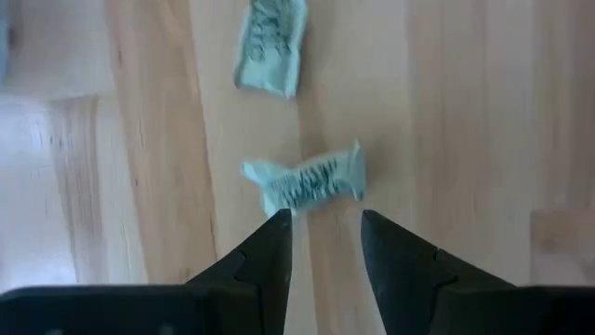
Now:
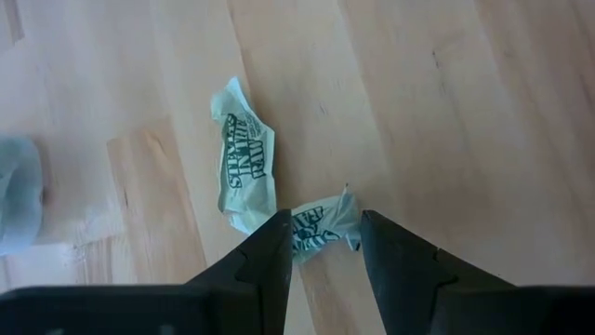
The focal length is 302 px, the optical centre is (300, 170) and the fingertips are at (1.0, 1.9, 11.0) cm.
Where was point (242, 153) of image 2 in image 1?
[269, 23]
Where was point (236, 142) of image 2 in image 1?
[264, 9]
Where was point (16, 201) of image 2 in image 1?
out of view
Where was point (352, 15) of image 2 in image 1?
out of view
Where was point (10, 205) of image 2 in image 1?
out of view
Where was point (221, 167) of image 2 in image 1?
[244, 33]
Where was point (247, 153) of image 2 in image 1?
[275, 24]
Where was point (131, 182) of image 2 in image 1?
[128, 39]
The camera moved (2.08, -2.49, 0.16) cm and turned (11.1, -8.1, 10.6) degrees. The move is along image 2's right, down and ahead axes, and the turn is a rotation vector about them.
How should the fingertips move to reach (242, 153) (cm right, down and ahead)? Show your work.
In image 1: (269, 23)
Lens distortion: small
Corrected for the turn = (269, 23) rotated by (-11.1, 8.1, -10.6) degrees = (293, 94)
Disparity in y = 94 - 153 = -59 px
Pixels from centre = 94 - 170 = -76 px
Depth = (focal length · move down - pixels from centre · move ahead) / disparity = (302 · (-2.49) - (-76) · 0.16) / (-59) = (-751.98 - (-12.16)) / (-59) = -739.82 / (-59) = 12.5 cm
Right of the camera = (x - centre x) · depth / focal length = (242 - 300) · 12.5 / 302 = -2.4 cm
Down from the camera = (y - centre y) · depth / focal length = (153 - 170) · 12.5 / 302 = -0.7 cm
From the fingertips = (right, down, depth) - fingertips = (-2.4, -0.7, 12.5) - (1.0, 1.9, 11.0) = (-3.4, -2.6, 1.5) cm
Between the fingers? no
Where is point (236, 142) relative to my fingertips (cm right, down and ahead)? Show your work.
In image 1: (264, 9)
Lens distortion: small
Corrected for the turn = (264, 9) rotated by (-11.1, 8.1, -10.6) degrees = (287, 84)
Disparity in y = 84 - 142 = -58 px
Pixels from centre = 84 - 170 = -86 px
Depth = (focal length · move down - pixels from centre · move ahead) / disparity = (302 · (-2.49) - (-86) · 0.16) / (-58) = (-751.98 - (-13.76)) / (-58) = -738.22 / (-58) = 12.7 cm
Right of the camera = (x - centre x) · depth / focal length = (236 - 300) · 12.7 / 302 = -2.7 cm
Down from the camera = (y - centre y) · depth / focal length = (142 - 170) · 12.7 / 302 = -1.2 cm
From the fingertips = (right, down, depth) - fingertips = (-2.7, -1.2, 12.7) - (1.0, 1.9, 11.0) = (-3.7, -3.1, 1.7) cm
Between the fingers? no
